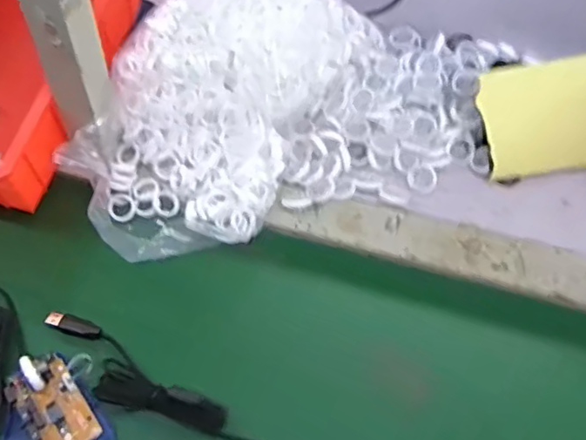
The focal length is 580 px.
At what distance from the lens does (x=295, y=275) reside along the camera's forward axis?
1.633ft

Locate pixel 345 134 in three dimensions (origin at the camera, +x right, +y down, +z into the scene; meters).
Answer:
(0.047, -0.081, 0.575)

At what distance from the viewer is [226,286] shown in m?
0.505

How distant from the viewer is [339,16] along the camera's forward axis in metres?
0.578

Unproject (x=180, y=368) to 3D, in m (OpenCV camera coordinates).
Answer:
(-0.099, 0.130, 0.494)

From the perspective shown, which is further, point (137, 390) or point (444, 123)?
point (444, 123)

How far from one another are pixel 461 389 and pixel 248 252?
19.7cm

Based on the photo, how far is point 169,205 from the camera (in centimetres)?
53.2

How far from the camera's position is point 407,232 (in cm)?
53.6

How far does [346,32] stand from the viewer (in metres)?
0.580

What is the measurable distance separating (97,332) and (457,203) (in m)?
0.339

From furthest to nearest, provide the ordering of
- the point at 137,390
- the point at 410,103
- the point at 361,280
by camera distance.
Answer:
the point at 410,103 → the point at 361,280 → the point at 137,390

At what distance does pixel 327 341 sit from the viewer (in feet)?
1.588

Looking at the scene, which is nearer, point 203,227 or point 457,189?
point 203,227

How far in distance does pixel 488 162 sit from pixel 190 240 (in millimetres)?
287

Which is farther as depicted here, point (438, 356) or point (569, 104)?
point (569, 104)

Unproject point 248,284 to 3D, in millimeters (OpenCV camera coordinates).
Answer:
(-40, 56, 502)

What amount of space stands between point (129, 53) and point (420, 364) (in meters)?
0.379

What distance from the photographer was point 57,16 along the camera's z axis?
0.406m

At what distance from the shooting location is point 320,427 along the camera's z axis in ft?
1.526

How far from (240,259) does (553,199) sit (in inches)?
11.50

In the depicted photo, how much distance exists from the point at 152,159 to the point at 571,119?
382mm

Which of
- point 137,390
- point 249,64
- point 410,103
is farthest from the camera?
point 410,103
